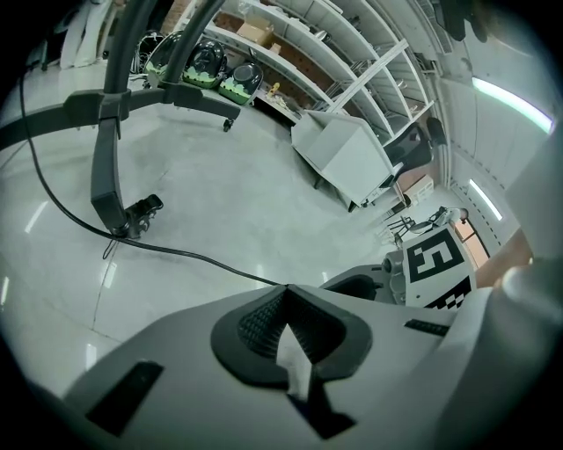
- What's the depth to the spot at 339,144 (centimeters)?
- Depth: 62.1cm.
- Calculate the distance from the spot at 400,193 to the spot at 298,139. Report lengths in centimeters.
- They're about 309.6cm apart.
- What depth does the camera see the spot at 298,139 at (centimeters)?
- Looks like 103.3cm.
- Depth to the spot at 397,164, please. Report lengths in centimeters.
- Roughly 105.5cm.
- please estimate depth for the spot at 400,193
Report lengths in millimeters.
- Close to 2587mm.
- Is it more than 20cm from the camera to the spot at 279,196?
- Yes.
